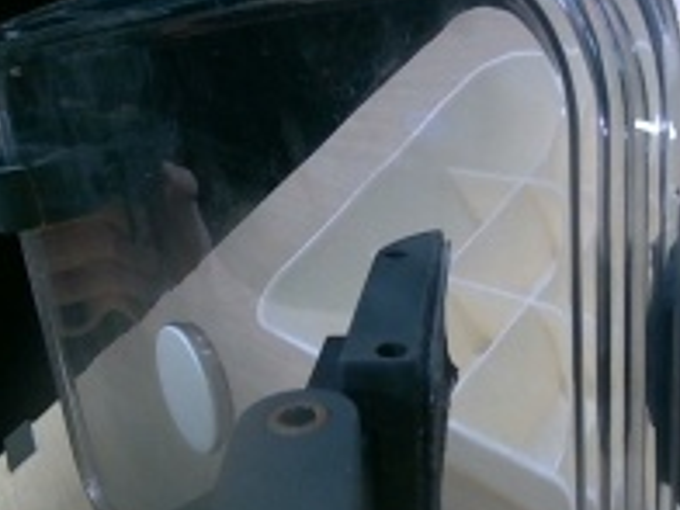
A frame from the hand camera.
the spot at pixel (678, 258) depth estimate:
3 inches
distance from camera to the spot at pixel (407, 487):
3 inches
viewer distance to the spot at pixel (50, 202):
12 inches
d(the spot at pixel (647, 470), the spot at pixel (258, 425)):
2 inches
